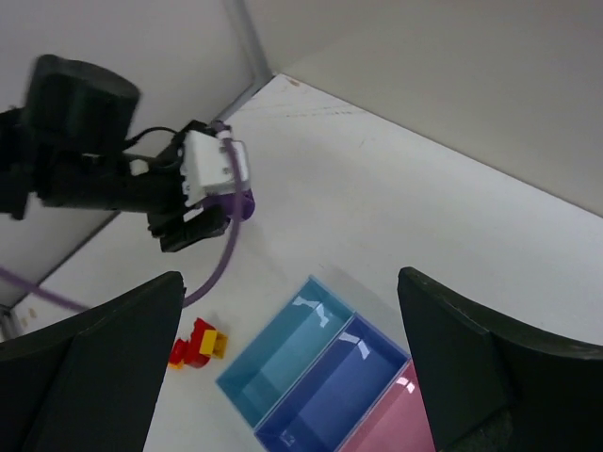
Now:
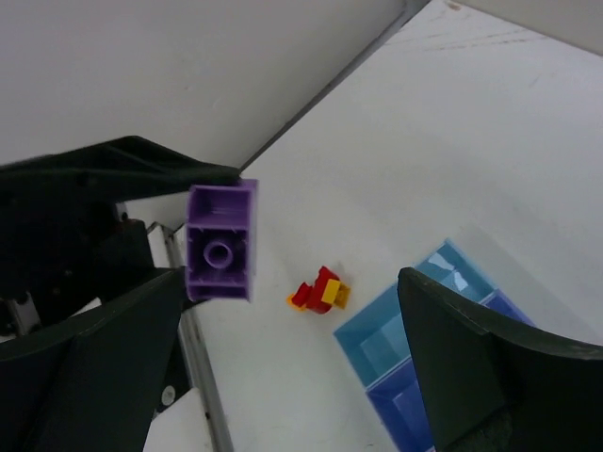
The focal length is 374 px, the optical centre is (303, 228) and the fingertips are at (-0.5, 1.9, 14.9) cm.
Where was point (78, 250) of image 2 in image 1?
out of view
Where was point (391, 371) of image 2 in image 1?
[274, 408]
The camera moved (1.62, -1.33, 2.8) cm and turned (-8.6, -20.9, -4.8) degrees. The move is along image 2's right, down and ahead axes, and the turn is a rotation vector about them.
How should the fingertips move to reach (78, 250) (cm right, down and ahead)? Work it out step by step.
In image 1: out of view, so can't triangulate
Depth by eye ≈ 21.0 cm
Right of the camera ≈ -12.8 cm
Down from the camera ≈ 1.3 cm
From the fingertips = (right, down, depth) - fingertips = (-12.8, 1.3, 21.0) - (-0.5, 1.9, 14.9) = (-12.3, -0.6, 6.1) cm
Between the fingers? no
